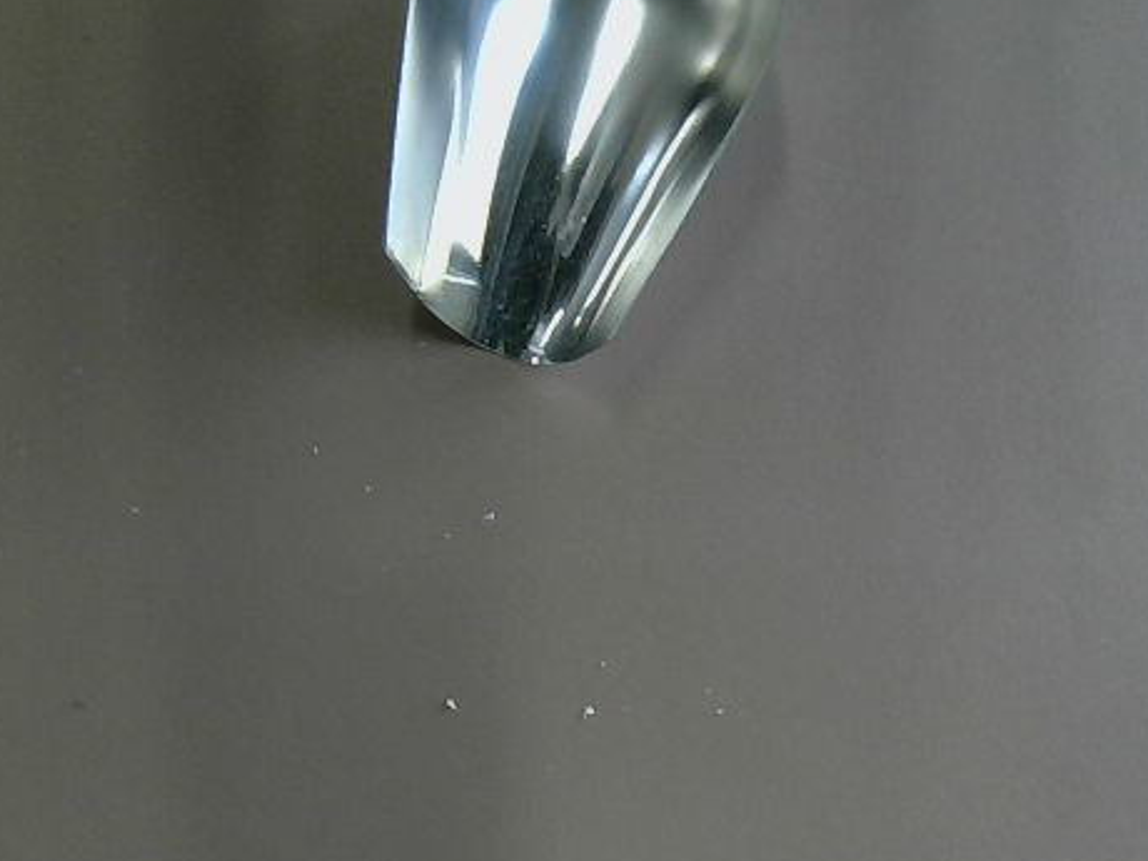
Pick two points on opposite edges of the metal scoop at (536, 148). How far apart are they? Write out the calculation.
Real span ~ 8.5 cm
Edges: (395, 134), (710, 167)
Span in the image = sqrt((710 - 395)**2 + (167 - 134)**2) = 317 px
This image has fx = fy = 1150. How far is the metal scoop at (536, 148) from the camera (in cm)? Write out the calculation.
Depth = focal length * real span / span in the image = 1150 * 8.5 / 317 = 30.8 cm
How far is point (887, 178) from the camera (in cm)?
34.3
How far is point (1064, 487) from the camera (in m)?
0.341
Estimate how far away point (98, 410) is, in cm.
33.4
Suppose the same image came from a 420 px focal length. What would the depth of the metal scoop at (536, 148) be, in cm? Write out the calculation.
Depth = focal length * real span / span in the image = 420 * 8.5 / 317 = 11.3 cm
